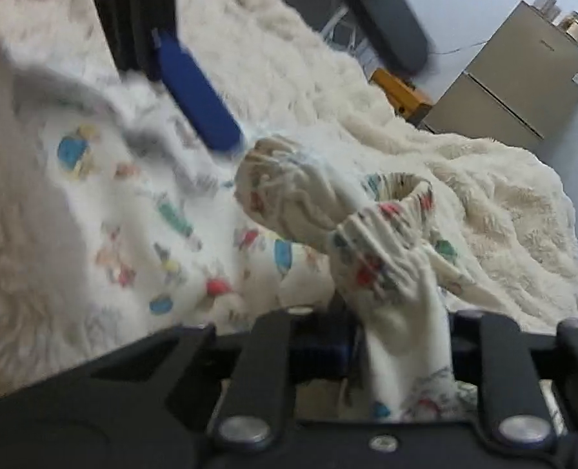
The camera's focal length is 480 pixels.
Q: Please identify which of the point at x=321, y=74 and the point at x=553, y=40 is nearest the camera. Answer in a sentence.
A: Comparing the point at x=321, y=74 with the point at x=553, y=40, the nearer to the camera is the point at x=321, y=74.
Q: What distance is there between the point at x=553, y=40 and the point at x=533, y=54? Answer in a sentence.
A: Going straight from the point at x=553, y=40 to the point at x=533, y=54 covers 0.09 metres.
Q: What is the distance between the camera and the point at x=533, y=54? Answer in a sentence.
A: The point at x=533, y=54 is at a depth of 1.41 metres.
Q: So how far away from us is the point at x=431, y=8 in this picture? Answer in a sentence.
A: The distance between the lens and the point at x=431, y=8 is 1.93 metres.
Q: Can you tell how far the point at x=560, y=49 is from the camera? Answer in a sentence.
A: The camera depth at the point at x=560, y=49 is 1.36 metres.
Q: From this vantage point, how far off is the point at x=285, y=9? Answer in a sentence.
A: In camera coordinates, the point at x=285, y=9 has a depth of 1.25 metres.
